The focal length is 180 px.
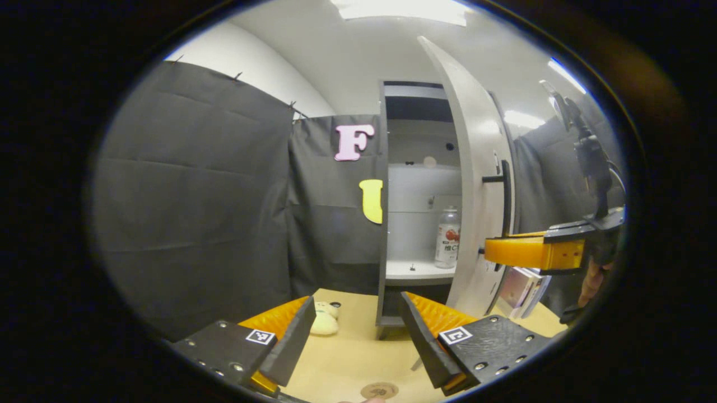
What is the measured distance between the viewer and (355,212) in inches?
38.84

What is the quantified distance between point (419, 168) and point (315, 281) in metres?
0.943

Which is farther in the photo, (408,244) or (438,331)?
(408,244)

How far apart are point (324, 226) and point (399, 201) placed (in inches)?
21.15

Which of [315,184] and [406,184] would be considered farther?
[315,184]

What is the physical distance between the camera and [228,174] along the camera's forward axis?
2.365ft

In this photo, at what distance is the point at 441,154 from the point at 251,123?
1.020m

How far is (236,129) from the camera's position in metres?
0.730

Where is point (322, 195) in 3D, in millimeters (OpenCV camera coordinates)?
(-209, -61, 1058)

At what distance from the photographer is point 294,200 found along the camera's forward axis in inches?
42.91

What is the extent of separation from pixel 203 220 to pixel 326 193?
712 mm

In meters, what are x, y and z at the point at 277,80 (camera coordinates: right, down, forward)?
(-0.633, -1.124, 0.989)

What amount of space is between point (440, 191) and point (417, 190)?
9.0 cm

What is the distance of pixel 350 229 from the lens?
3.235 ft

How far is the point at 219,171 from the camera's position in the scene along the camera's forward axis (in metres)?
0.669

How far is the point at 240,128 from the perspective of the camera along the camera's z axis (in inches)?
29.62

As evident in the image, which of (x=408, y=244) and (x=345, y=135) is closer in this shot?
(x=408, y=244)

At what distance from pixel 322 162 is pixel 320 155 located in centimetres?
6.3

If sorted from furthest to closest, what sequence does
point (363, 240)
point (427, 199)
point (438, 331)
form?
point (363, 240) → point (427, 199) → point (438, 331)

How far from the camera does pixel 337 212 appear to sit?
1.000 metres

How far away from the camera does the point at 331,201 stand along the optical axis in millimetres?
1049

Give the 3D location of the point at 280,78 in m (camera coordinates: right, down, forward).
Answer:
(-0.627, -1.174, 1.009)

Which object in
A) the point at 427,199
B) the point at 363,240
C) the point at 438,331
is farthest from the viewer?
the point at 363,240
